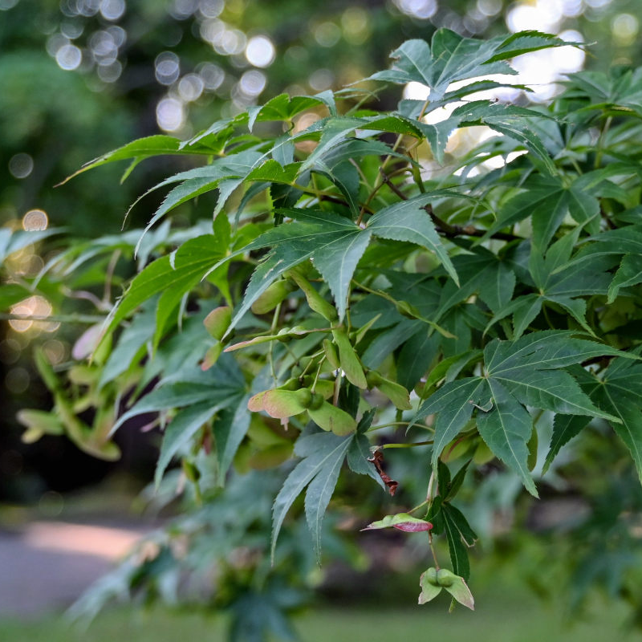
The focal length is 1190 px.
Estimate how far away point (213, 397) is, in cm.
46.8
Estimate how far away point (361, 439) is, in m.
0.393
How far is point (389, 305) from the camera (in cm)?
42.2
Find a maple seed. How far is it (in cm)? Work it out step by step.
Position in the image: (400, 524)
Endpoints: (363, 528), (432, 525)
Size in pixels = √((432 - 363)² + (528 - 525)²) = 69 px
Real size ≈ 2.1 cm
Distance from the camera = focal length × real size / size in pixels = 1190 × 2.1 / 69 = 36.2 cm
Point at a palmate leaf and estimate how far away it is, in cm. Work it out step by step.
Position in the image: (338, 245)
Endpoints: (253, 271), (450, 195)
Size in pixels = √((450 - 253)² + (271 - 195)²) = 211 px
Real size ≈ 6.5 cm
Distance from the camera = focal length × real size / size in pixels = 1190 × 6.5 / 211 = 36.7 cm
